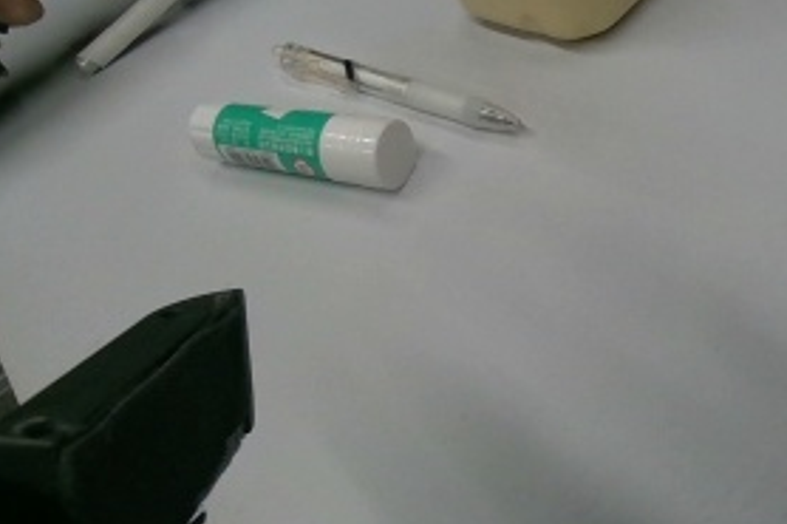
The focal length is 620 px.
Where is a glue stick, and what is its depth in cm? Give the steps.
Location: (341, 148)
Edges: (300, 173), (307, 112)
Size in pixels = √((307 − 300)² + (173 − 112)²) = 61 px
Actual size ≈ 2.3 cm
Depth = focal length × actual size ÷ size in pixels = 620 × 2.3 ÷ 61 = 23.4 cm
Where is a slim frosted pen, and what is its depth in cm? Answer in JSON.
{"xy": [312, 66], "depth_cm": 28.5}
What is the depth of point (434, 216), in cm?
22.1
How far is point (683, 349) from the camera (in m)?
0.168
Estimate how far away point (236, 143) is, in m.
0.244
